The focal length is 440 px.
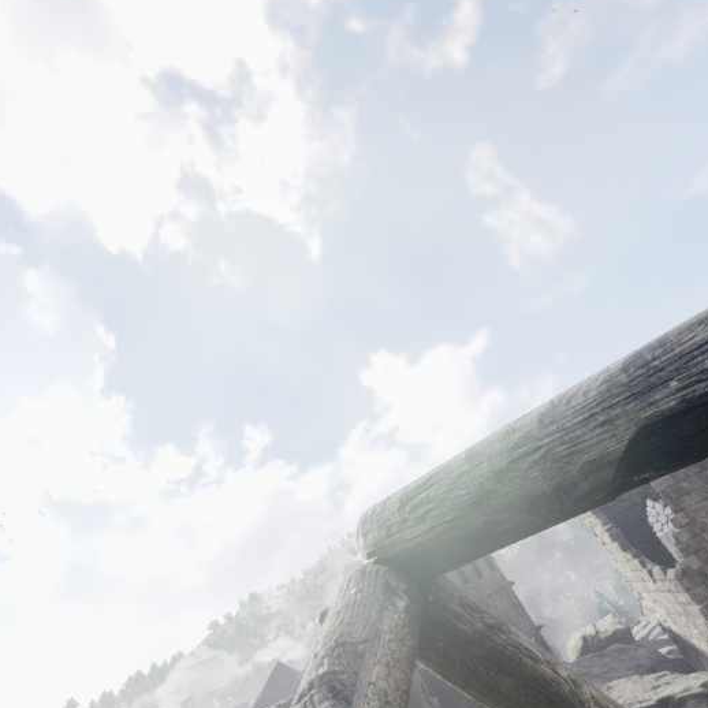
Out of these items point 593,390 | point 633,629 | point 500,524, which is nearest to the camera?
point 593,390

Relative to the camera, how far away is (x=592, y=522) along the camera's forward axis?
73.7 feet

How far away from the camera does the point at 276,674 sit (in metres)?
47.8

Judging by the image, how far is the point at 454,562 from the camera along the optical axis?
82.9 inches

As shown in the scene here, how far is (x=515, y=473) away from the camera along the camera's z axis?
1.89m

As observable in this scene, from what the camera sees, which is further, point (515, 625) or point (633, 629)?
point (633, 629)

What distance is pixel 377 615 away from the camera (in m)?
1.95

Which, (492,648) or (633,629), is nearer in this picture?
(492,648)

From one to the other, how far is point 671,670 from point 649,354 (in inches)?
962

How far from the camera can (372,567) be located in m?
2.21

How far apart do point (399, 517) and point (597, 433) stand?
3.24 feet

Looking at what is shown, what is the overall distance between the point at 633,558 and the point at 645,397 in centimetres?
2271

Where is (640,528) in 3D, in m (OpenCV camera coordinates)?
(13.52, 8.23, 22.42)

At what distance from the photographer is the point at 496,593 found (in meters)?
30.0

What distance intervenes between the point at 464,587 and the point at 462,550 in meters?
29.4

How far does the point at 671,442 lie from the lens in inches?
66.7

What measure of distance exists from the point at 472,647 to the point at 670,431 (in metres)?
1.53

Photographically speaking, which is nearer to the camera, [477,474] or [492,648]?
[477,474]

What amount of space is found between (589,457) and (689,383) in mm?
411

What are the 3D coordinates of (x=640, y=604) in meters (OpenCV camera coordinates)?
(24.60, 21.62, 41.18)

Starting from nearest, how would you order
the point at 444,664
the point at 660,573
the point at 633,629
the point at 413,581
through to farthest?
the point at 413,581 < the point at 444,664 < the point at 660,573 < the point at 633,629

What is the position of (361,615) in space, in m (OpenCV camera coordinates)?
(0.02, 1.12, 1.95)

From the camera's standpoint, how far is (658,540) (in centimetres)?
2205
